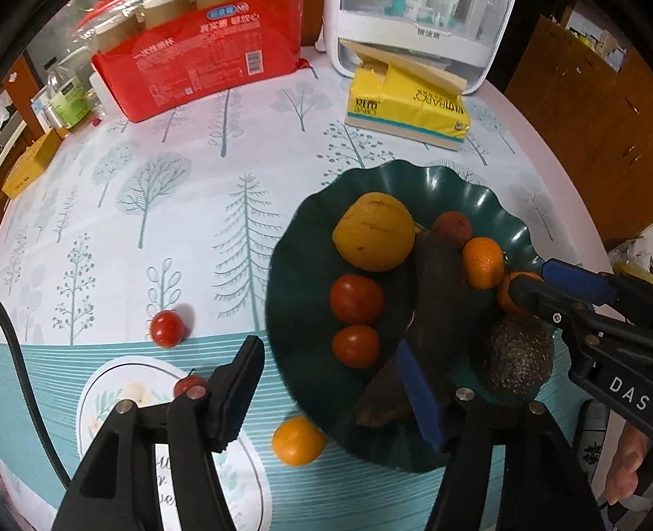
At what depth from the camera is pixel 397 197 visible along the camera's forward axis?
21.1 cm

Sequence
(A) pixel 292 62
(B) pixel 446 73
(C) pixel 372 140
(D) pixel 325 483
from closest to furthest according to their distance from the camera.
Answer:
(D) pixel 325 483 < (B) pixel 446 73 < (C) pixel 372 140 < (A) pixel 292 62

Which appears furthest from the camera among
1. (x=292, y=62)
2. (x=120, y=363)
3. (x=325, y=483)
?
(x=292, y=62)

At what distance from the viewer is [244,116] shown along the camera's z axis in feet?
0.891

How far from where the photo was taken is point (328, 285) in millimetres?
182

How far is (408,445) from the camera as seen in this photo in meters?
0.132

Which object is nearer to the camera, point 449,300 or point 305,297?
point 449,300

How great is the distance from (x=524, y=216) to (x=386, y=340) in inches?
8.63

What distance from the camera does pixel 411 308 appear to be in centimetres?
17.9

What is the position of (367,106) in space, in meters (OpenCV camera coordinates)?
(0.042, -0.164, 0.234)

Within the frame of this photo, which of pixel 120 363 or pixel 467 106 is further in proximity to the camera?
pixel 467 106

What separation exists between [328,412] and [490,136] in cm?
38.2

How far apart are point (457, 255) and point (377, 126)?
17.3cm

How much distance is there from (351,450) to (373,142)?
0.273 meters

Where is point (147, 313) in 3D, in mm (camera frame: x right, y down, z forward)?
(-146, 38, 177)

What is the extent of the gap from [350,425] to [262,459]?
0.228ft

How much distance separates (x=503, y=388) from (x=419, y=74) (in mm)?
284

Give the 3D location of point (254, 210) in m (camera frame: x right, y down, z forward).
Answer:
(-0.061, -0.047, 0.216)

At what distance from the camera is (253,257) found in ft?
0.653

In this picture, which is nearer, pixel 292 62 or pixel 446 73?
pixel 446 73

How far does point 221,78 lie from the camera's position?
0.909 feet

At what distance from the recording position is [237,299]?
0.185 meters

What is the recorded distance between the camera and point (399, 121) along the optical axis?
24.3 centimetres
